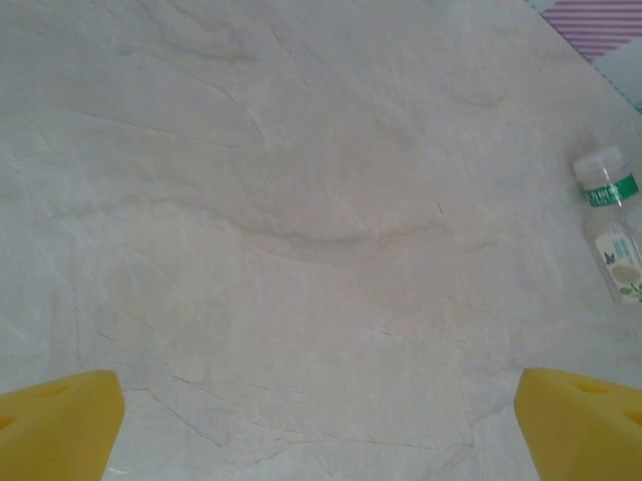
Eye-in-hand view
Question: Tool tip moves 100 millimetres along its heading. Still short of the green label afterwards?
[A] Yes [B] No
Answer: A

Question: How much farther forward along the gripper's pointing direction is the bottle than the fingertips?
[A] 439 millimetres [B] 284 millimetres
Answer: B

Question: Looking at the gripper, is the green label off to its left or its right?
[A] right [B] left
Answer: A

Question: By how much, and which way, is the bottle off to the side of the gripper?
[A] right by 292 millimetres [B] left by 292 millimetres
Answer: A

